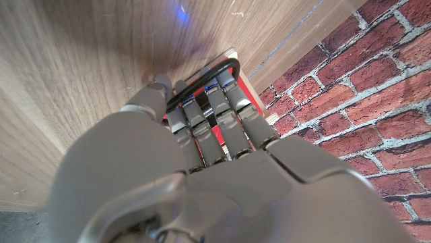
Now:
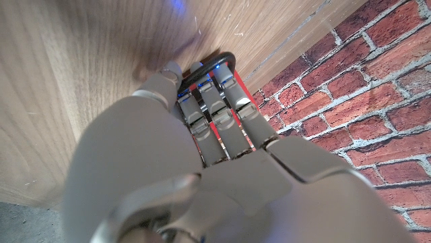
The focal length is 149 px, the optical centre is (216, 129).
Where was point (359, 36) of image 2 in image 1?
[391, 15]
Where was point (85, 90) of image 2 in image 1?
[42, 88]
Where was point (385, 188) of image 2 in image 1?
[426, 197]
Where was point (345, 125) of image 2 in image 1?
[373, 122]
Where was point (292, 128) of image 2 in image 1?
[308, 127]
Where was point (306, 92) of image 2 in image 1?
[323, 86]
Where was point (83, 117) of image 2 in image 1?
[54, 121]
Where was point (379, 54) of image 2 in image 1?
[417, 35]
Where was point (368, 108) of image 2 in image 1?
[403, 101]
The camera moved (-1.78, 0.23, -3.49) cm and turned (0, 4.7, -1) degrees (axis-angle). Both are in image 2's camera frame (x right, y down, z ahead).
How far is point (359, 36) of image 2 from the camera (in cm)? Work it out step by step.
Match in image 1: (391, 15)
Lens distortion: small, but non-square pixels can throw off triangulation
Estimated depth ≈ 41.9 cm
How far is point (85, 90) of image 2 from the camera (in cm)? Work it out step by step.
Match in image 1: (42, 88)
Lens distortion: small
Corrected for the turn = (42, 88) rotated by (0, -4.7, 1) degrees = (11, 80)
Parallax in x = 11 - 85 = -74 px
Pixels from centre = 11 - 216 = -205 px
Depth = (focal length · move right - pixels from centre · move ahead) / parallax = (149 · (-1.78) - (-205) · (-3.49)) / (-74) = (-265.22 - 715.45) / (-74) = -980.67 / (-74) = 13.3 cm
